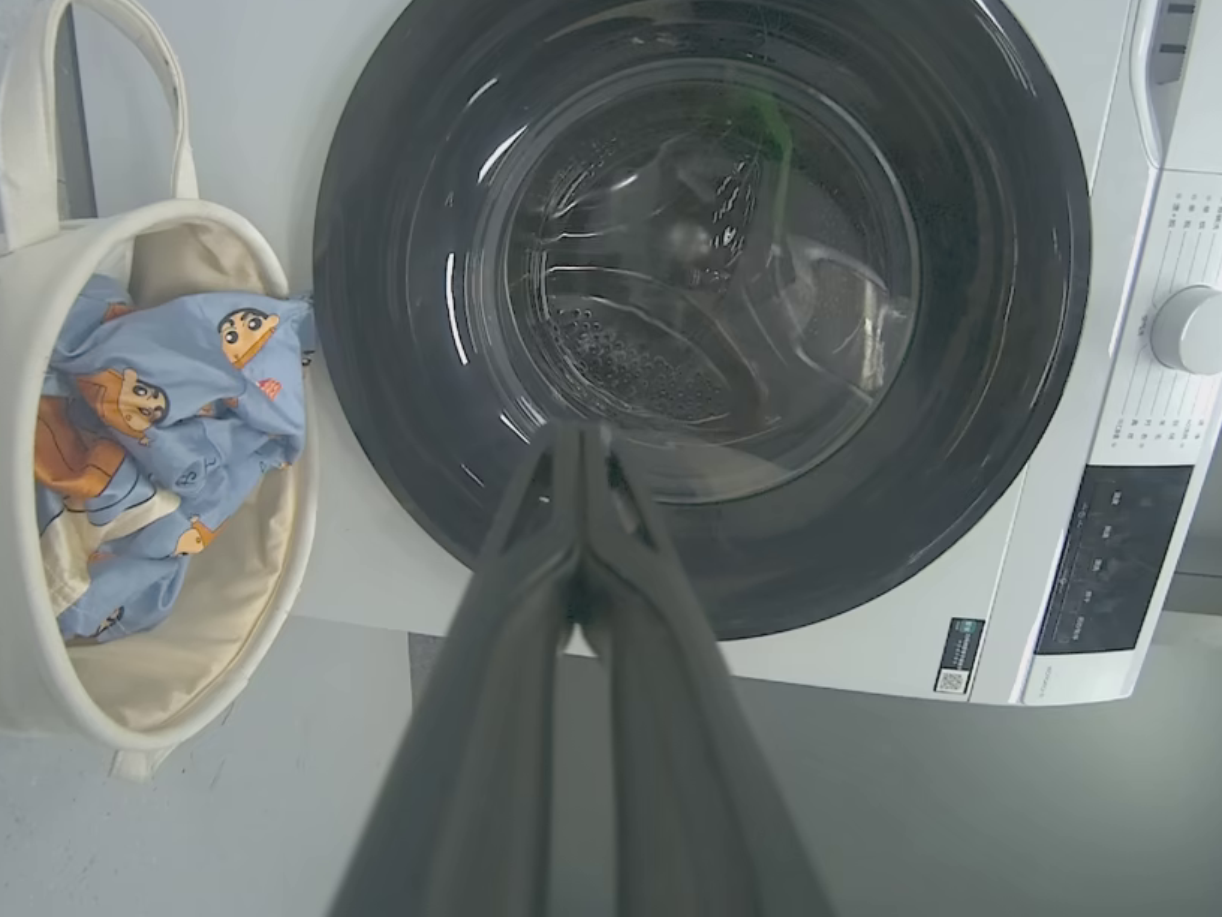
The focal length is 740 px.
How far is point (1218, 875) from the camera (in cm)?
131.8
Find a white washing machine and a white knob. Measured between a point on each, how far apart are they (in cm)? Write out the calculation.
White washing machine: at (754, 147), depth ≈ 52.8 cm
White knob: at (1198, 327), depth ≈ 52.6 cm
Offset across the image ≈ 35.1 cm
Depth offset = 52.8 - 52.6 = 0.2 cm
Distance = sqrt(offset across the image^2 + depth offset^2) = sqrt(35.1^2 + 0.2^2) = 35.1 cm
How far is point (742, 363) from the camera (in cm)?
56.7
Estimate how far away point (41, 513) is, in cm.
39.6
